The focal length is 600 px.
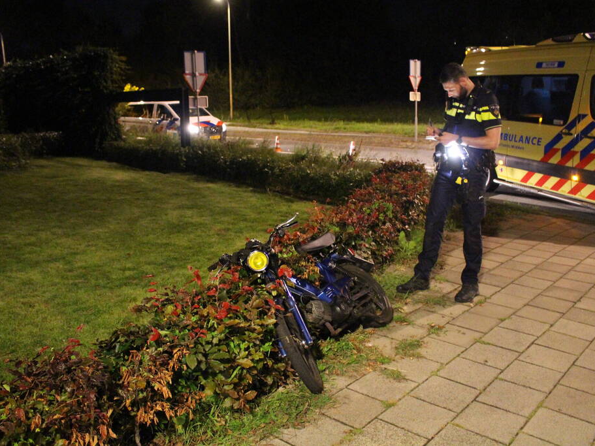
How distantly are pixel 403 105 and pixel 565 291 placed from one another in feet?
125

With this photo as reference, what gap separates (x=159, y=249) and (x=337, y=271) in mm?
3653

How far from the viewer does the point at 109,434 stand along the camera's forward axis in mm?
2799

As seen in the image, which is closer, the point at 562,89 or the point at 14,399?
the point at 14,399

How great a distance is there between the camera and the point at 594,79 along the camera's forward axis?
28.1ft

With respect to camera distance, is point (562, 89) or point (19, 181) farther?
point (19, 181)

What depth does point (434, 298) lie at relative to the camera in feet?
17.9

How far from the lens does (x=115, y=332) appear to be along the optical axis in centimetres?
336

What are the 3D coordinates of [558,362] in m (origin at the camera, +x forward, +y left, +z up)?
(4.17, -1.85, -0.99)

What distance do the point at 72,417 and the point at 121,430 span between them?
0.44 meters

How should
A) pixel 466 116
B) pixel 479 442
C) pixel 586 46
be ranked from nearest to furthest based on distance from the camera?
pixel 479 442, pixel 466 116, pixel 586 46

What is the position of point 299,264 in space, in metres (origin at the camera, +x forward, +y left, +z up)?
(4.56, -0.02, -0.32)

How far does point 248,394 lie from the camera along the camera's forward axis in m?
3.39

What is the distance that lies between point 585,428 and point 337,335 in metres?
1.82

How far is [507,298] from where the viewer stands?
5.45 metres

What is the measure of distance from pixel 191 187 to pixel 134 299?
6.47 meters

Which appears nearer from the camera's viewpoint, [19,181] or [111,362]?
[111,362]

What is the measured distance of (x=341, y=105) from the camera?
153 feet

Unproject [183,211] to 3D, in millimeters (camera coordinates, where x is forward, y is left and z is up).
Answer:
(9923, 1882, 184)

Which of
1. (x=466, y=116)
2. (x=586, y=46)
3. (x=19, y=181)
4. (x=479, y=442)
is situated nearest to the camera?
(x=479, y=442)

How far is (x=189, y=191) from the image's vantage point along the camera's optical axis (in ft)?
38.7

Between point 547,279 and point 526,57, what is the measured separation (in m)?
5.18

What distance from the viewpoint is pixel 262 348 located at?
3604 mm
